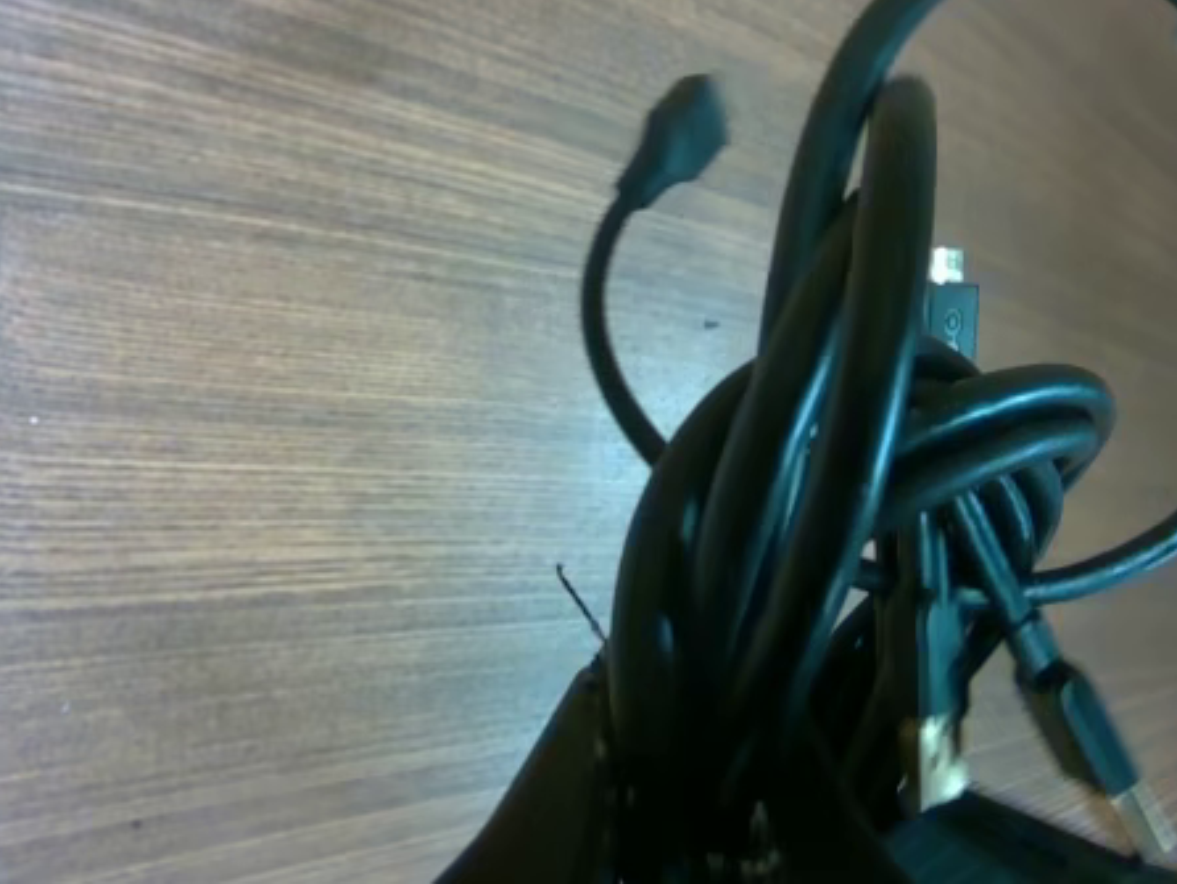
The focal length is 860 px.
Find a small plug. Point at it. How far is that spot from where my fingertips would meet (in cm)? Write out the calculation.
Where the fingertips would meet: pixel (676, 714), depth ≈ 9.5 cm
Small plug: pixel (679, 143), depth ≈ 31.0 cm
Ahead = object depth − fingertip depth = 31.0 − 9.5 = 21.5 cm
Right of the fingertips ≈ -0.1 cm
Down from the fingertips ≈ -13.1 cm
Distance = √(ahead² + right² + down²) = √(21.5² + (-0.1)² + (-13.1)²) = 25.2 cm
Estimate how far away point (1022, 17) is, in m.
0.433
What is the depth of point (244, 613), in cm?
25.2
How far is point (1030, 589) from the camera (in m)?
0.147
